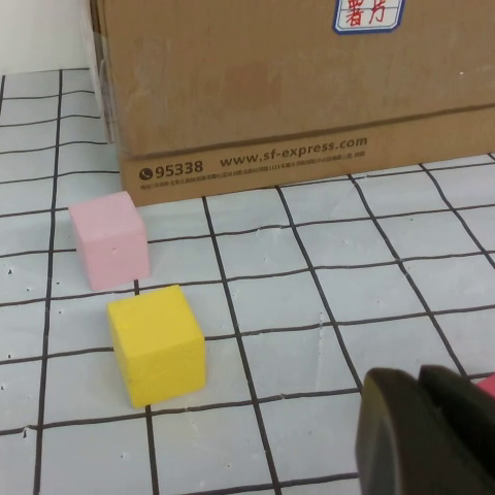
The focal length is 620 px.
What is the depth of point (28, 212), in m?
0.40
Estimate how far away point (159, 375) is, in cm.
27.2
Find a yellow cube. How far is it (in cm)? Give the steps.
Pixel: (155, 330)
Edge pixels: (144, 294), (175, 396)
Span in pixels = sqrt((175 - 144)**2 + (396 - 294)**2) = 107 px
Physical span ~ 4.9 cm
Depth = focal length * physical span / span in pixels = 620 * 4.9 / 107 = 28.4 cm
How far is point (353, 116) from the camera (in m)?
0.37
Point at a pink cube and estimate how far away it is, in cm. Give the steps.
Pixel: (109, 227)
Edge pixels: (99, 198), (124, 283)
Span in pixels = sqrt((124 - 99)**2 + (283 - 198)**2) = 89 px
Physical span ~ 4.8 cm
Depth = focal length * physical span / span in pixels = 620 * 4.8 / 89 = 33.4 cm
